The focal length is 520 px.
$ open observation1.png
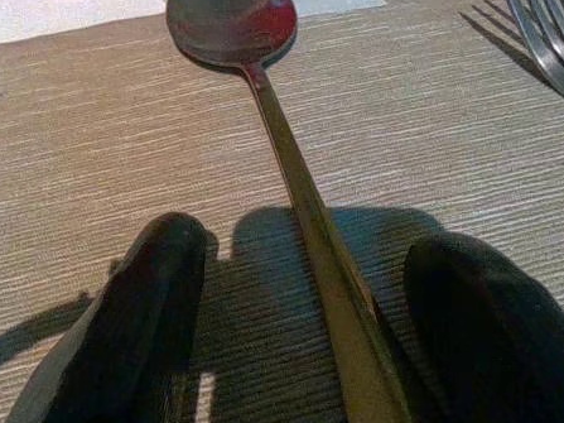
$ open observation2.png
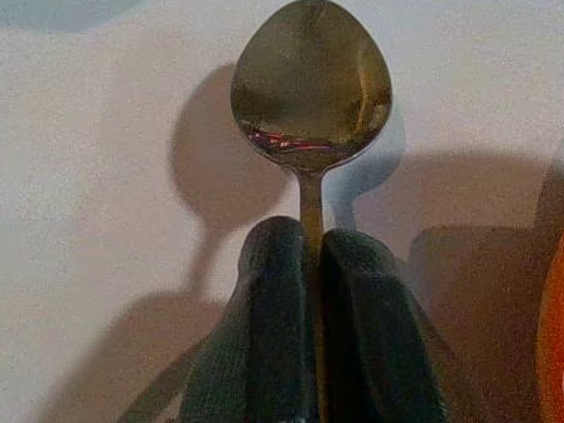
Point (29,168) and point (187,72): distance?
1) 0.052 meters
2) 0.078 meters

1

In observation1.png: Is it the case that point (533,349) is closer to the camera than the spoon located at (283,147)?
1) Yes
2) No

1

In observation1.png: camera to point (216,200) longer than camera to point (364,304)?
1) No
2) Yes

2

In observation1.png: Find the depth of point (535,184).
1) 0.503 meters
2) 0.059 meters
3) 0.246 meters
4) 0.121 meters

4

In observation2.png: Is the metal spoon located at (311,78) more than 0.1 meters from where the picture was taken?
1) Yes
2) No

1

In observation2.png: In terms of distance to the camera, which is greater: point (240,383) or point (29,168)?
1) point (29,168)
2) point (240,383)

1

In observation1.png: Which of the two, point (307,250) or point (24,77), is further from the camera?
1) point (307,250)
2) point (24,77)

2

